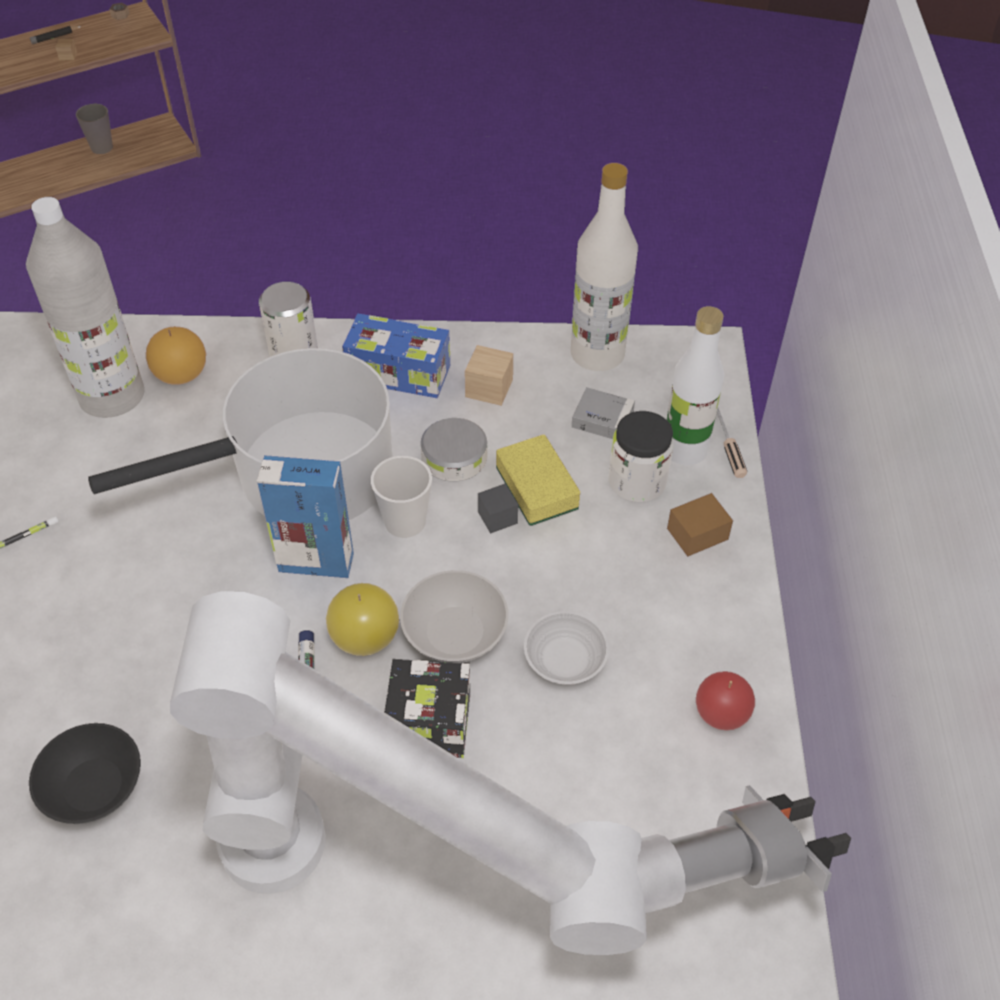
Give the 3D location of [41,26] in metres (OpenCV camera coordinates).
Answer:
(-1.332, -1.376, 3.529)

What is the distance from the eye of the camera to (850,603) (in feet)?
4.52

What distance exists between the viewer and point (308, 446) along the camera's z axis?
5.159ft

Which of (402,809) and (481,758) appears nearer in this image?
(402,809)

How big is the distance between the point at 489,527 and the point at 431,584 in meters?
0.12

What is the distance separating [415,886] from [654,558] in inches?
19.21

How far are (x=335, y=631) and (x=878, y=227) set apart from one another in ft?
2.40

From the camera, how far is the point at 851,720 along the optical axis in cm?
136.2

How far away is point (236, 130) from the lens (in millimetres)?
3214

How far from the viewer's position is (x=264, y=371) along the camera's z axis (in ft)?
5.00

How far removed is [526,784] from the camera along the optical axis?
4.209 feet

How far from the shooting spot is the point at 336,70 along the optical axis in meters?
3.40

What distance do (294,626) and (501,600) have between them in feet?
0.79

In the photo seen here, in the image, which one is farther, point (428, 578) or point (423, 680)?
point (428, 578)

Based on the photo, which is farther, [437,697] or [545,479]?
[545,479]

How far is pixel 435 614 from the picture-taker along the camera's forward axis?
1411mm

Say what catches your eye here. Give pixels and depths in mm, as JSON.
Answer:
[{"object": "sponge", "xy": [537, 479], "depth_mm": 1499}, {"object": "box", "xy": [402, 353], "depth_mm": 1590}]

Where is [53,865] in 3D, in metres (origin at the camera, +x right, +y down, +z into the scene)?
(-0.450, 0.369, 1.225)
